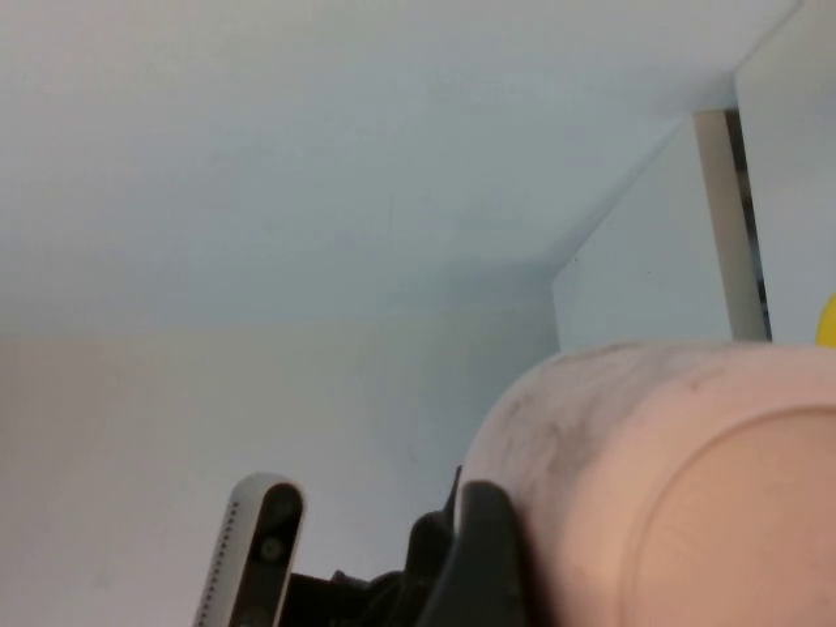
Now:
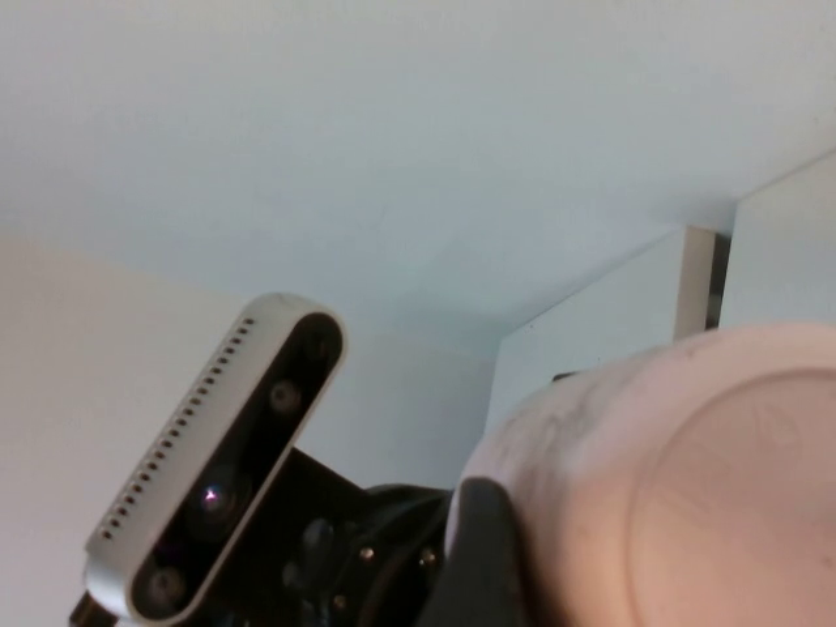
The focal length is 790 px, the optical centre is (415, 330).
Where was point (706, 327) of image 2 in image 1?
[743, 211]
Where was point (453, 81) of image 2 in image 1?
[408, 55]
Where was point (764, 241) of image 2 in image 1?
[771, 105]
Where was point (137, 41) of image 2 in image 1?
[105, 120]
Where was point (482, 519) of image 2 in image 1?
on the gripper
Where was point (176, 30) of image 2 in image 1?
[136, 98]
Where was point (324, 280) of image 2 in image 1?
[363, 280]
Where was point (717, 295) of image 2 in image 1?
[743, 172]
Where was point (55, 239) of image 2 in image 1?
[109, 322]
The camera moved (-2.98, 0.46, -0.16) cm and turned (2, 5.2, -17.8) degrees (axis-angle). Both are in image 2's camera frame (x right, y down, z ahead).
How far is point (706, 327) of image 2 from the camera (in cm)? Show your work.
Match in image 1: (743, 211)
Lens distortion: small
Corrected for the turn = (743, 211) rotated by (-2, -5.2, 17.8) degrees = (678, 333)
Disparity in x = 678 − 706 = -28 px
Pixels from centre = 678 − 415 = 263 px
Depth = (focal length × move right − pixels from centre × move ahead) / disparity = (790 × (-2.98) − 263 × (-0.16)) / (-28) = (-2354.2 − (-42.08)) / (-28) = -2312.12 / (-28) = 82.6 cm
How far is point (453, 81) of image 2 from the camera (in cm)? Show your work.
Match in image 1: (408, 55)
Lens distortion: small
Corrected for the turn = (408, 55) rotated by (-2, -5.2, 17.8) degrees = (417, 85)
Disparity in x = 417 − 453 = -36 px
Pixels from centre = 417 − 415 = 2 px
Depth = (focal length × move right − pixels from centre × move ahead) / disparity = (790 × (-2.98) − 2 × (-0.16)) / (-36) = (-2354.2 − (-0.32)) / (-36) = -2353.88 / (-36) = 65.4 cm
